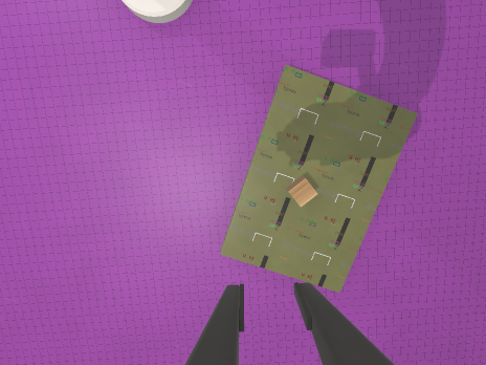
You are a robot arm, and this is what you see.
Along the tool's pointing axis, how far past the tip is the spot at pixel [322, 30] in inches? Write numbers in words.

Nine inches.

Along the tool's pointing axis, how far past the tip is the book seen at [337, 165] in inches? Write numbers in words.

Eight inches.

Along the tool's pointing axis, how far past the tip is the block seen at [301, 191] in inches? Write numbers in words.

Seven inches.

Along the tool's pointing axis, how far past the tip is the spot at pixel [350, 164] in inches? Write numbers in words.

Eight inches.

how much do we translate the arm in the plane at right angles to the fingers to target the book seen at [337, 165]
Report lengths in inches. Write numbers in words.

Four inches to the right, then two inches up.

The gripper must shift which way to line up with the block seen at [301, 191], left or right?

Right.

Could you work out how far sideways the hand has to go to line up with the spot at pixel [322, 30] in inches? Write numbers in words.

Three inches to the right.

